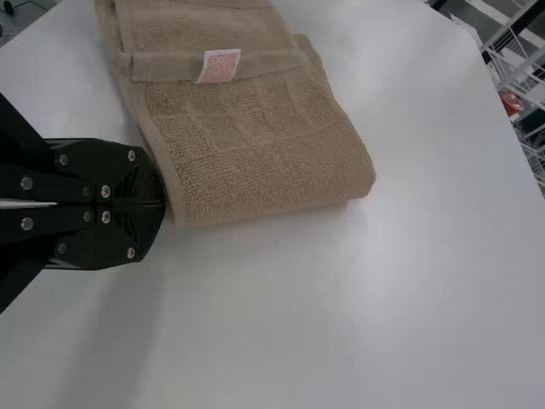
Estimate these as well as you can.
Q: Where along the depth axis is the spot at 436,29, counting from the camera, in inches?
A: 25 in
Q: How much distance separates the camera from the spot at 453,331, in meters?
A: 0.26 m
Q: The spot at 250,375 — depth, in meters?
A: 0.19 m
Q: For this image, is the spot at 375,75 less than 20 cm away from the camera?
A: nope
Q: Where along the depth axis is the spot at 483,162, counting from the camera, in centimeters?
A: 43 cm
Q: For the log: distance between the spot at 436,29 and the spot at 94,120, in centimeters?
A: 66 cm
